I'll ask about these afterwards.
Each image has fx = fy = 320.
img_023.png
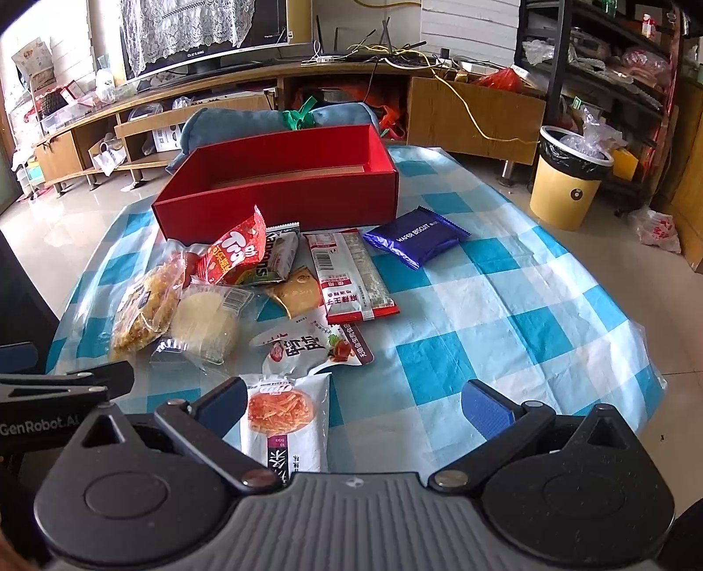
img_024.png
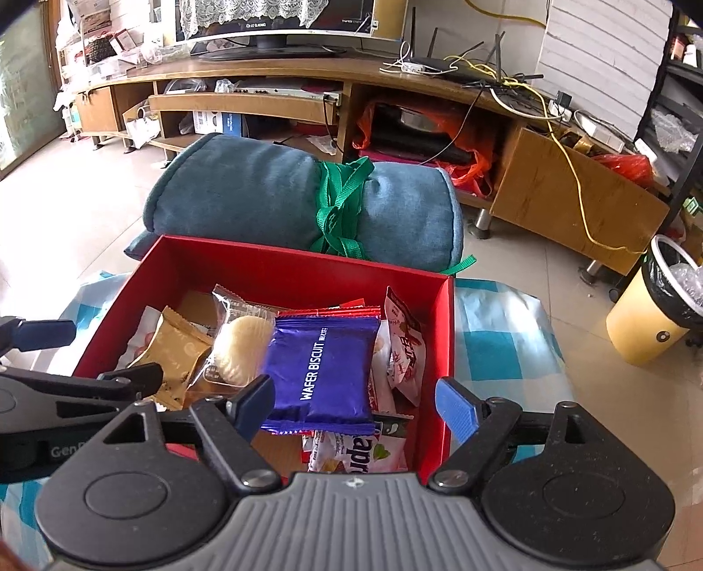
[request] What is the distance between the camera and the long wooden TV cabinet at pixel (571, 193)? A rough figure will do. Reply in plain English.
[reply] The long wooden TV cabinet at pixel (571, 193) sits 0.58 m from the camera.
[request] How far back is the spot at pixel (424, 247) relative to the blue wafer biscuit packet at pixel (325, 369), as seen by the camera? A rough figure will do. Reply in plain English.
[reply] The distance from the camera to the spot at pixel (424, 247) exceeds that to the blue wafer biscuit packet at pixel (325, 369) by 0.14 m.
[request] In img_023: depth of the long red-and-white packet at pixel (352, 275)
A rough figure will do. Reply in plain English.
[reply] Seen from the camera, the long red-and-white packet at pixel (352, 275) lies at a depth of 0.30 m.
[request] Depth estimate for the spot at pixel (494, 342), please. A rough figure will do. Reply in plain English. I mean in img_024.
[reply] The camera sees the spot at pixel (494, 342) at a depth of 0.31 m.
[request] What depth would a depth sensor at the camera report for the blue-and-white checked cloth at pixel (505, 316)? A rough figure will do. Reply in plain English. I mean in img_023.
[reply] The blue-and-white checked cloth at pixel (505, 316) appears at a camera distance of 0.28 m.
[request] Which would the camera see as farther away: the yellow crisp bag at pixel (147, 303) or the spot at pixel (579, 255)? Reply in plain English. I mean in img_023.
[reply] Of the pair the yellow crisp bag at pixel (147, 303) and the spot at pixel (579, 255), the one farther out is the spot at pixel (579, 255).
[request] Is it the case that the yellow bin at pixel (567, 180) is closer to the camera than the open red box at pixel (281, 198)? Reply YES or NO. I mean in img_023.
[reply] NO
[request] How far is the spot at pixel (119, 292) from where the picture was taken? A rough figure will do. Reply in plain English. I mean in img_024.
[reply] The image puts the spot at pixel (119, 292) at a depth of 0.24 m.
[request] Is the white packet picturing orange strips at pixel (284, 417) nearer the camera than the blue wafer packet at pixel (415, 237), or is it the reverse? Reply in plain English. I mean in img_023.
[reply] Comparing the white packet picturing orange strips at pixel (284, 417) with the blue wafer packet at pixel (415, 237), the nearer to the camera is the white packet picturing orange strips.
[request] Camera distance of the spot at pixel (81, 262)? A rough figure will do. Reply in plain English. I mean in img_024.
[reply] The depth of the spot at pixel (81, 262) is 0.71 m.
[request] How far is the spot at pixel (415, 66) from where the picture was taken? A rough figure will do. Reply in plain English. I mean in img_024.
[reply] From where the picture was taken, the spot at pixel (415, 66) is about 0.63 m away.
